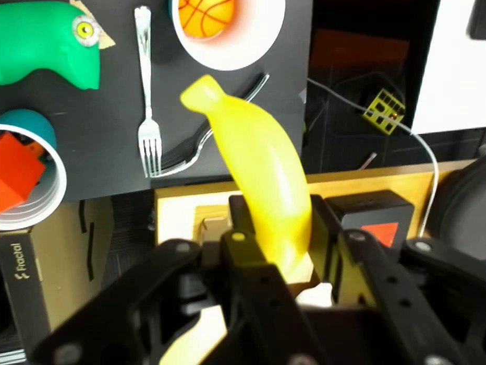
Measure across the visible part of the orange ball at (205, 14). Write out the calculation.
Real span ≈ 5.7 cm
Edges: (178, 14), (234, 14)
Span in the image = 234 - 178 = 56 px
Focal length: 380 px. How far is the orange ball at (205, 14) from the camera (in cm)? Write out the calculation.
Depth = focal length × real span / span in the image = 380 × 5.7 / 56 = 38.7 cm
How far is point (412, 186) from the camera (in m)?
0.590
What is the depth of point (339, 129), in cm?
149.1
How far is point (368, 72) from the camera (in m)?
1.457
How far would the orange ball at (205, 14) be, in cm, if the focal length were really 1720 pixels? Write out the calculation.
Depth = focal length × real span / span in the image = 1720 × 5.7 / 56 = 175.1 cm
